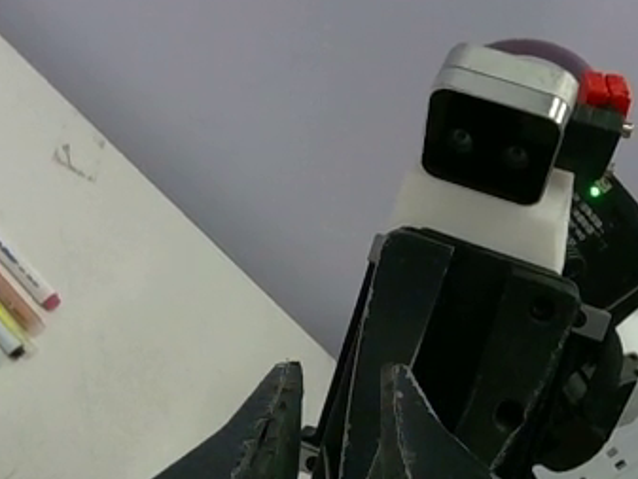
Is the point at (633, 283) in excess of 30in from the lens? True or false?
False.
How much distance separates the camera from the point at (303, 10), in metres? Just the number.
0.763
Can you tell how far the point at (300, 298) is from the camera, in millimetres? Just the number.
849
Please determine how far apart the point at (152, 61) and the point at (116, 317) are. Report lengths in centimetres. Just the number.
33.2
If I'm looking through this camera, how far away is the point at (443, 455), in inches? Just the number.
3.7
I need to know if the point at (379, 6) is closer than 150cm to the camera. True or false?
True.
